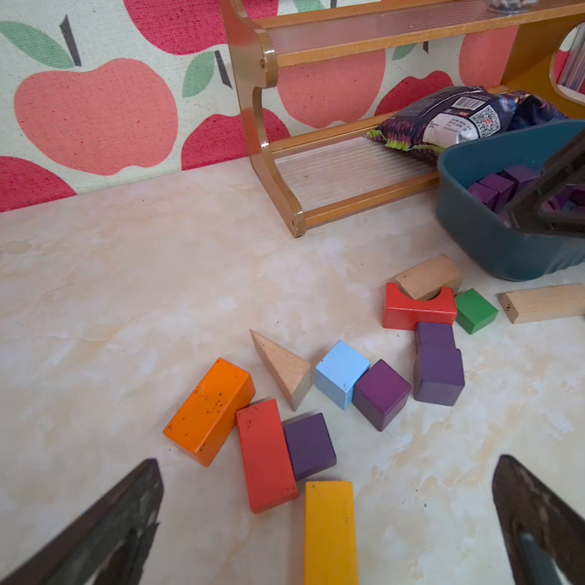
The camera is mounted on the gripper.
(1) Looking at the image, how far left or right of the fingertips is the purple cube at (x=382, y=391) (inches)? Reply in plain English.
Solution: Compared with the fingertips, the purple cube at (x=382, y=391) sits off to the side by 1.6 in to the right.
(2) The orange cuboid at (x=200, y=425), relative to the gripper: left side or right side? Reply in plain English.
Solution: To line up with the orange cuboid at (x=200, y=425), the gripper must shift left.
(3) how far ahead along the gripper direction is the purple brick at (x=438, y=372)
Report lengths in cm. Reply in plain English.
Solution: The gripper's remaining advance to be level with the purple brick at (x=438, y=372) is 12.2 cm.
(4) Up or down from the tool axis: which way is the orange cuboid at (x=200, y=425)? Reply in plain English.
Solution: For pointing at the orange cuboid at (x=200, y=425), the required vertical shift in the gripper's own frame is down.
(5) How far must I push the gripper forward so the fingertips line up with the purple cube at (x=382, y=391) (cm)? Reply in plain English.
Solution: The fingertips would draw level with the purple cube at (x=382, y=391) after a forward move of 10.9 cm.
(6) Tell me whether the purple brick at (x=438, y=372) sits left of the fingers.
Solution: no
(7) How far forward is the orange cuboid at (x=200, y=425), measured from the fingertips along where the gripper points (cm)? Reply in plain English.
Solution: The remaining forward travel before the fingers are even with the orange cuboid at (x=200, y=425) is 9.1 cm.
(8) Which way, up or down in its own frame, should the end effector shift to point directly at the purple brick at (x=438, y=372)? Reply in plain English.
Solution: In the gripper's own frame, the vertical direction toward the purple brick at (x=438, y=372) is down.
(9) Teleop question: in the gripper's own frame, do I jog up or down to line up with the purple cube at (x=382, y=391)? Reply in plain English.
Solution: To aim directly at the purple cube at (x=382, y=391), the end effector must shift, in its own frame, down.
